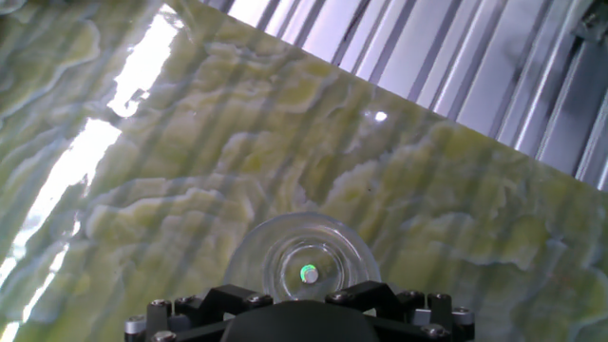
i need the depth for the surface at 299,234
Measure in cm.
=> 37.8 centimeters.
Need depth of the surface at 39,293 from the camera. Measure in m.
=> 0.373 meters.
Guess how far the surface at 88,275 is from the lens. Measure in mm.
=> 375 millimeters.
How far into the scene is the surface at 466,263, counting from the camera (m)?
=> 0.374 meters.
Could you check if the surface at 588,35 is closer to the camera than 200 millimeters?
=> No.
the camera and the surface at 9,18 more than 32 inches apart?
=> No.
